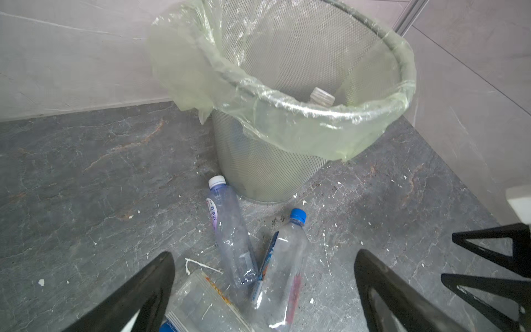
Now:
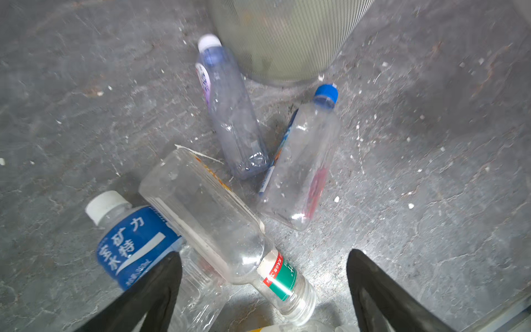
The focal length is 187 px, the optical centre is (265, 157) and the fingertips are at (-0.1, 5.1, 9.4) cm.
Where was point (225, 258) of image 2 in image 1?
out of view
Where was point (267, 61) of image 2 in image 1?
[257, 192]
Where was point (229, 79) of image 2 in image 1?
[230, 211]
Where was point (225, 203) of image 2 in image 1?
[226, 317]
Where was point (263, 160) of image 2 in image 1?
[254, 275]
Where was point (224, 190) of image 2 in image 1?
[225, 305]
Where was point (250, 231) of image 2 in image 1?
out of view
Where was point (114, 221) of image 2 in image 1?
out of view
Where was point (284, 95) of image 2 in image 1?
[269, 210]
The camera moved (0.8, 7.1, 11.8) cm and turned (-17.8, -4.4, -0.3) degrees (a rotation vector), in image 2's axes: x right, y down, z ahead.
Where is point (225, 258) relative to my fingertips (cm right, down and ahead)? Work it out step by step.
Match in image 1: out of view, so can't triangulate
Depth ≈ 17.3 cm
Right of the camera ≈ -3.8 cm
Down from the camera ≈ 8.8 cm
From the fingertips = (right, down, depth) - fingertips = (-3.8, 8.8, 17.3) - (-0.1, 5.1, 9.4) = (-3.7, 3.7, 7.9) cm
Between the fingers? no
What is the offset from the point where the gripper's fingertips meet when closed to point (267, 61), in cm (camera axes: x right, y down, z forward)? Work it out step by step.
Match in image 1: (257, 192)
Lens distortion: small, but non-square pixels can throw off triangulation
Depth ≈ 24.6 cm
Right of the camera ≈ 0.3 cm
Down from the camera ≈ -11.8 cm
From the fingertips = (right, down, depth) - fingertips = (0.3, -11.8, 24.6) - (-0.1, 5.1, 9.4) = (0.4, -16.9, 15.2) cm
Between the fingers? no
